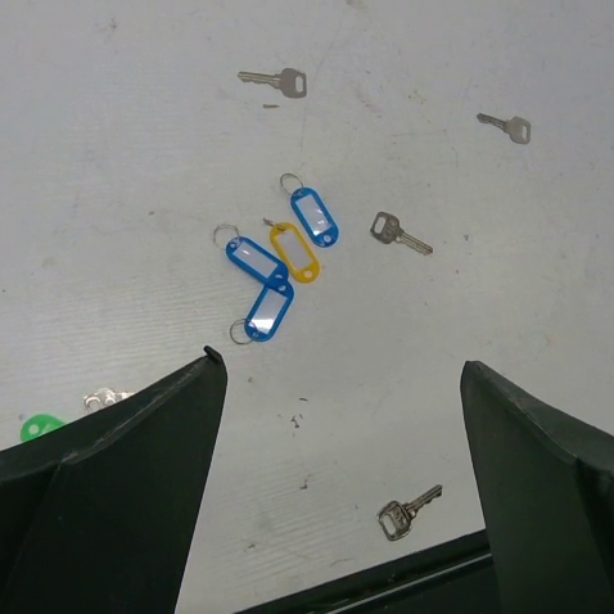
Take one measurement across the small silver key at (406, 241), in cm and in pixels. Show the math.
True span ≈ 5.0 cm
Endpoints: (373, 219), (427, 255)
Span in pixels = sqrt((427 - 373)^2 + (255 - 219)^2) = 65 px
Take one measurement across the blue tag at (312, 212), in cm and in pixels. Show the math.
True span ≈ 4.9 cm
Endpoints: (298, 188), (331, 245)
Span in pixels = sqrt((331 - 298)^2 + (245 - 188)^2) = 66 px
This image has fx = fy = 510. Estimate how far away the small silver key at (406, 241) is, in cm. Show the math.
Depth = focal length * true span / span in pixels = 510 * 5.0 / 65 = 39.2 cm
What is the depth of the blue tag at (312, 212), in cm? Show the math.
Depth = focal length * true span / span in pixels = 510 * 4.9 / 66 = 37.9 cm
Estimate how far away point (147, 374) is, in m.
0.33
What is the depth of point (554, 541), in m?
0.08
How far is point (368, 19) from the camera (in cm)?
42.4
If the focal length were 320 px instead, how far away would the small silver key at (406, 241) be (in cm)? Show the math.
Depth = focal length * true span / span in pixels = 320 * 5.0 / 65 = 24.6 cm
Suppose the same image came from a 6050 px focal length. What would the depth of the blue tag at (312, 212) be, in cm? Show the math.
Depth = focal length * true span / span in pixels = 6050 * 4.9 / 66 = 449.2 cm
